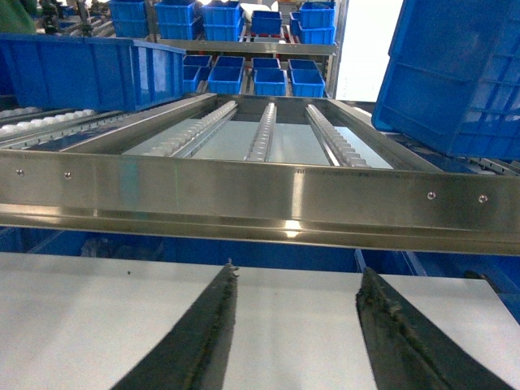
The distance from the camera to the blue bin at [463, 73] is 41.0 centimetres.
The lateral offset of the blue bin at [463, 73] from the gripper fingertips is 23.5 centimetres right.
